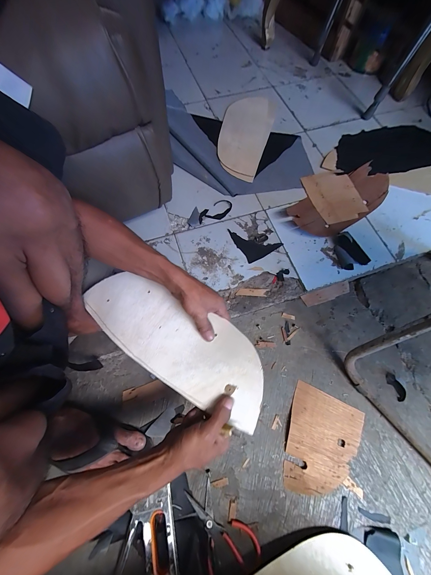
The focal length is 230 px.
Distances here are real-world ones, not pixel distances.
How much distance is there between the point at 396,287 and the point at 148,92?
2.563 feet

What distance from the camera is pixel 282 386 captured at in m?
0.554

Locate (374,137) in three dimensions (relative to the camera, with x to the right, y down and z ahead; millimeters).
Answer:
(609, -574, 887)

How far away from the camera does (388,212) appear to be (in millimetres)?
726

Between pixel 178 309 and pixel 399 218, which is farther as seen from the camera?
pixel 399 218

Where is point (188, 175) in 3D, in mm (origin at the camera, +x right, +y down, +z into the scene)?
(-89, -376, 780)

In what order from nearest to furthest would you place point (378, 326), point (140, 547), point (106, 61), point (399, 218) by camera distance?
point (106, 61) → point (140, 547) → point (378, 326) → point (399, 218)

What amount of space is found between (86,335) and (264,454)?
495mm

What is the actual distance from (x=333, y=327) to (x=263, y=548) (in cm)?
47.8

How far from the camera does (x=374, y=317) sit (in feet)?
2.045

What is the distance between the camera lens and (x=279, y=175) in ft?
2.659

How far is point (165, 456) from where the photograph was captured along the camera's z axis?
1.093 feet

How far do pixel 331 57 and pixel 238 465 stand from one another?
5.500 ft

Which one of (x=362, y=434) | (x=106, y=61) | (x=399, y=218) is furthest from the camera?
(x=399, y=218)

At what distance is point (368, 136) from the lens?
88.3 centimetres

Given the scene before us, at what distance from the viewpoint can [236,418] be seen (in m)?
0.362

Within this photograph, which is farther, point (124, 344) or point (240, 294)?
point (240, 294)

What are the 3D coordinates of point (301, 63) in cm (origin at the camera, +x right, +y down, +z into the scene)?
(37.6, -97.2, 100.6)

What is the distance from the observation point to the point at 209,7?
3.496 ft

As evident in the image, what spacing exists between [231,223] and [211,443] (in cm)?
57.6

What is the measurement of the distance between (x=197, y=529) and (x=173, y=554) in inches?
2.06

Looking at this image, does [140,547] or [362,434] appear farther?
[362,434]

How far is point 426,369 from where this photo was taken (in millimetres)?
567
